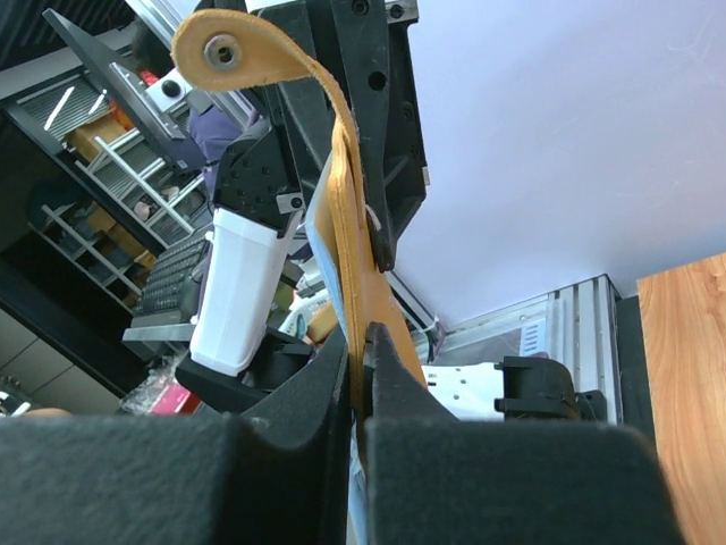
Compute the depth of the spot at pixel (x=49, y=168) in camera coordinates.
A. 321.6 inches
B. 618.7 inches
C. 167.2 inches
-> C.
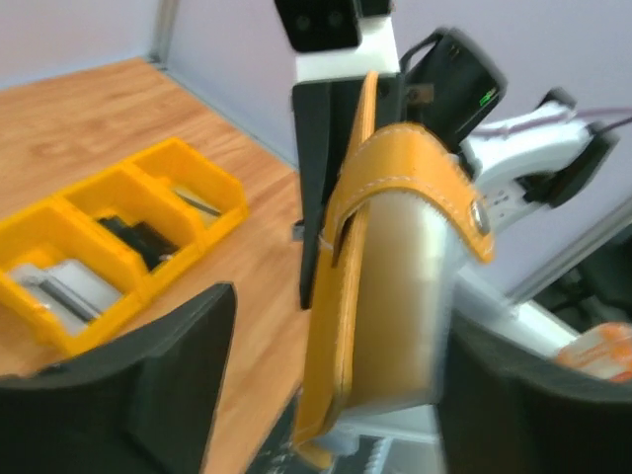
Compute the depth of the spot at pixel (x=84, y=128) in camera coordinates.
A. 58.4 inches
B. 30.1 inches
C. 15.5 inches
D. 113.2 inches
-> B.
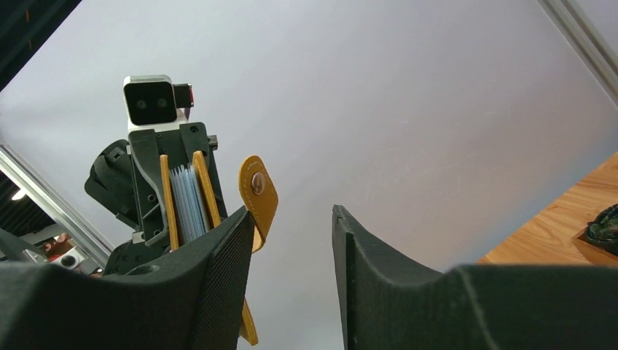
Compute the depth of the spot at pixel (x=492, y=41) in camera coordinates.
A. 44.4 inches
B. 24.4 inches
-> B.
